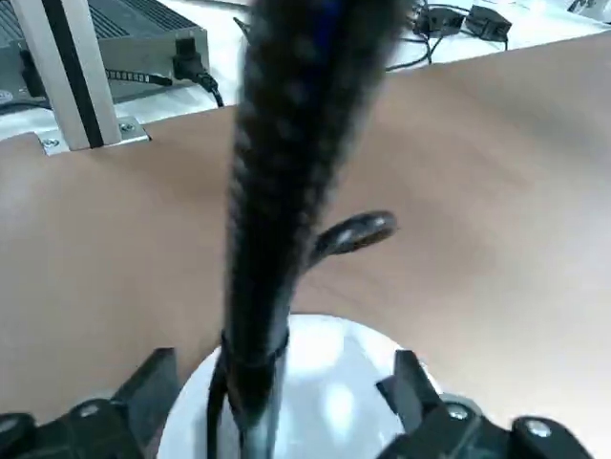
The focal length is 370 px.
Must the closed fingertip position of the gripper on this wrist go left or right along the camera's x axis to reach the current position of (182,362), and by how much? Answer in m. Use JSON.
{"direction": "left", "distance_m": 0.057}

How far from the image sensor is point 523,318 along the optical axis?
24.4cm

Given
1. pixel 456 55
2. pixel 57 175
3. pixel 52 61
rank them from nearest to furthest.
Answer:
pixel 52 61 → pixel 57 175 → pixel 456 55

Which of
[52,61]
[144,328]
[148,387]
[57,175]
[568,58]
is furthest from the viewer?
[568,58]

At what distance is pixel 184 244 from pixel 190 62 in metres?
0.26

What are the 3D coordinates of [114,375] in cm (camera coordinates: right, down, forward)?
(-9.7, 7.0, 18.4)

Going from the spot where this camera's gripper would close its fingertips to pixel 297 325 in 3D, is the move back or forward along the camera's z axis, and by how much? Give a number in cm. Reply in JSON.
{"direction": "forward", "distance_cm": 5.0}

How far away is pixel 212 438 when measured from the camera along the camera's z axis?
152 millimetres

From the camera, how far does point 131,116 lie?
340 mm

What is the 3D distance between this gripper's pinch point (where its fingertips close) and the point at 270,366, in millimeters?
52

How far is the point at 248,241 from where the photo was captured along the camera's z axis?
0.07m

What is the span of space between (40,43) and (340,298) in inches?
10.08

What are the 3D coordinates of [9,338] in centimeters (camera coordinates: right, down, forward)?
(-15.4, 5.3, 19.0)

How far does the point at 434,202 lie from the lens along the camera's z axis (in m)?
0.32

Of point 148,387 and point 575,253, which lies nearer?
point 148,387

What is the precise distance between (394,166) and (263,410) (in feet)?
0.92

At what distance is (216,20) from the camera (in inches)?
22.79

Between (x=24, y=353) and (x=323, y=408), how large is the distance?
0.15m

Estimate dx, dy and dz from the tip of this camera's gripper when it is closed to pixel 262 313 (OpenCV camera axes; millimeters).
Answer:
(-2, -32, -69)

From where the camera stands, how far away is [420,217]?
304 millimetres

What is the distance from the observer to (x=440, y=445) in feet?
0.26

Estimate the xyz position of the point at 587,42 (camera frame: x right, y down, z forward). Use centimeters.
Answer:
(59.1, -40.5, 77.6)

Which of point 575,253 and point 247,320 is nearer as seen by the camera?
point 247,320

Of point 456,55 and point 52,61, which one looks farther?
point 456,55

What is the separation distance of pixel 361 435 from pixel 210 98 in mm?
367

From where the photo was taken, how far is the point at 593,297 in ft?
0.87

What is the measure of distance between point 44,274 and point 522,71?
693mm
